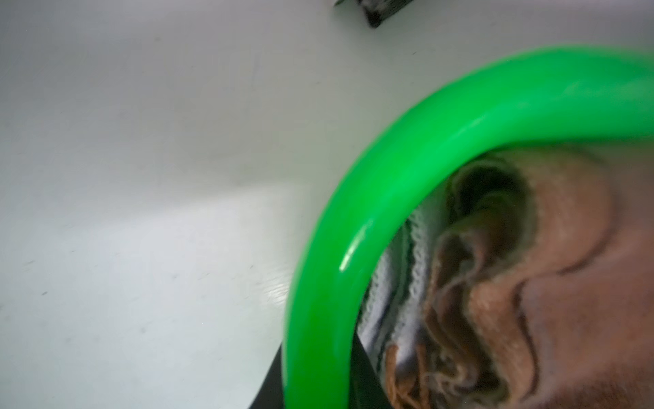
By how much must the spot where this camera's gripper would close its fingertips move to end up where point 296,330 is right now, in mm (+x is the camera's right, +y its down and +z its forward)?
(-8, -17, -32)

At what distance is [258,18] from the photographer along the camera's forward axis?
5.35 inches

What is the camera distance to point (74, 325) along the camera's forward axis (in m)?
0.154

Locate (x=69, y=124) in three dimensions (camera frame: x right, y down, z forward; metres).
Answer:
(-0.147, -0.042, 0.132)

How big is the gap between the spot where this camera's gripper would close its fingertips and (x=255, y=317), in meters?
0.099

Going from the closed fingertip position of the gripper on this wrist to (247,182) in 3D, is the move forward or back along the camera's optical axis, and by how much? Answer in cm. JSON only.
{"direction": "forward", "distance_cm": 5.7}

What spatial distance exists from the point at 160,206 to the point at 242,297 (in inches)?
3.15

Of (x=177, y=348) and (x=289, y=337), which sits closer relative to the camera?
(x=289, y=337)

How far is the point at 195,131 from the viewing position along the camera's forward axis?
0.467ft

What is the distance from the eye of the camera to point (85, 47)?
126 millimetres

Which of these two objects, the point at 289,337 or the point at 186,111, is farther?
the point at 186,111

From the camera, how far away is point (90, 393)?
0.544 ft

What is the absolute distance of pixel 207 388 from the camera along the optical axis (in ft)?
0.589

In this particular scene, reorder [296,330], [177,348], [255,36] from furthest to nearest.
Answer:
[177,348], [255,36], [296,330]

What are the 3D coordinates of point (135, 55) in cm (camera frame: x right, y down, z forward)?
(-10.8, -7.8, 13.0)

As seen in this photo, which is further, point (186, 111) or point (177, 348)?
point (177, 348)

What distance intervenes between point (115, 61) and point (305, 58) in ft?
0.354

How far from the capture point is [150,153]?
14.1cm

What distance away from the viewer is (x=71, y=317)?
15.3 cm

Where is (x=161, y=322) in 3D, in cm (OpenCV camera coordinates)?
(-11.6, 8.1, 16.3)

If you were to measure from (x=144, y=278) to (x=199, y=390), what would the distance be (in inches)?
3.78

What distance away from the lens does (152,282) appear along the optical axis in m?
0.156

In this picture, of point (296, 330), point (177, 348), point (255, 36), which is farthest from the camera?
point (177, 348)

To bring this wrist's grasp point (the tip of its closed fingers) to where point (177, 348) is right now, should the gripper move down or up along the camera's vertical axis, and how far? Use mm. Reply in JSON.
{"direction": "down", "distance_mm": 51}

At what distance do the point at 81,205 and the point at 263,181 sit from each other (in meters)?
0.110

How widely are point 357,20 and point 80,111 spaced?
171mm

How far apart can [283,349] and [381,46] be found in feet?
0.540
